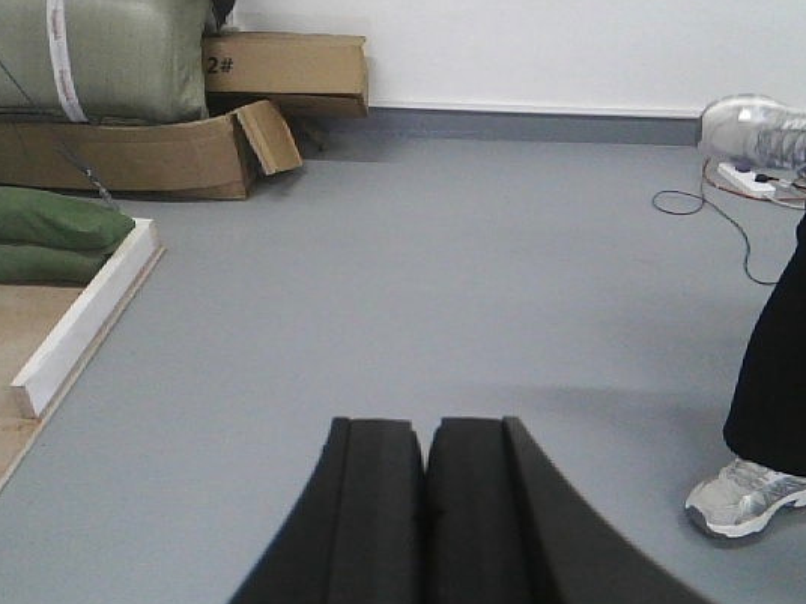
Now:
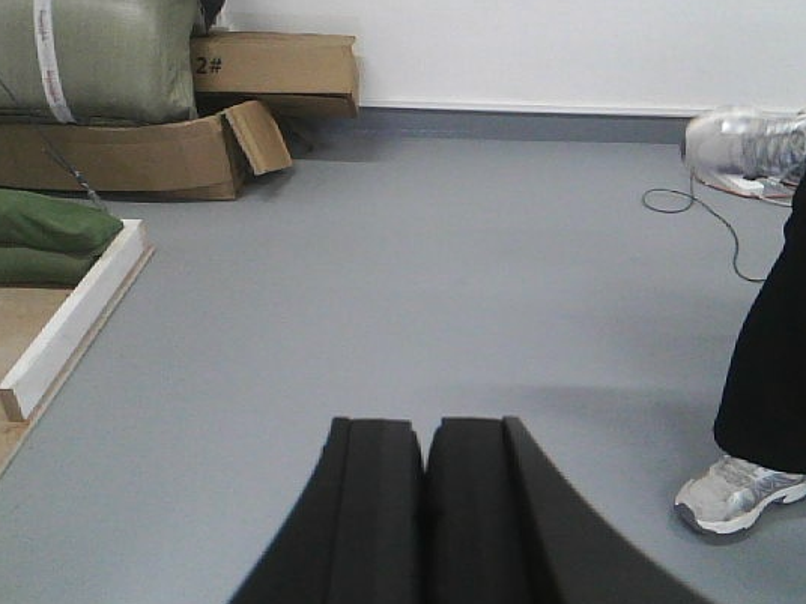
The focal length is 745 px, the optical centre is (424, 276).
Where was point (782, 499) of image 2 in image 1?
[793, 503]
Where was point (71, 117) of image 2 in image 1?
[83, 117]
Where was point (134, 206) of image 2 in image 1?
[146, 205]
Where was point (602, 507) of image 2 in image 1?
[611, 508]
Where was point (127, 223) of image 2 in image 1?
[138, 222]
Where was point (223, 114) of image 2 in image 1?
[234, 114]
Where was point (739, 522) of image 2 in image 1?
[749, 525]
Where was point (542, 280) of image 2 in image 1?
[551, 281]
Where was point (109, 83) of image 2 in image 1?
[121, 82]
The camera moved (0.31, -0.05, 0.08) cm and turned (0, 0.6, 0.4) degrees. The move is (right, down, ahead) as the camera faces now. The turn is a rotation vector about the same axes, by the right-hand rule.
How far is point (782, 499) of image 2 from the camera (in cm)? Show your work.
Match in image 1: (793, 503)
Lens distortion: small
Without the rotation = (793, 503) rotated by (0, -0.6, -0.4) degrees = (785, 499)
Parallax in x = 785 - 782 = 3 px, too small to triangulate
Depth by eye ≈ 124.3 cm
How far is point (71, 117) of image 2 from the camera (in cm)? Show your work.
Match in image 1: (83, 117)
Lens distortion: small
Without the rotation = (83, 117) rotated by (0, -0.6, -0.4) degrees = (72, 119)
Parallax in y = 119 - 117 = 2 px, too small to triangulate
Depth by eye ≈ 201.5 cm
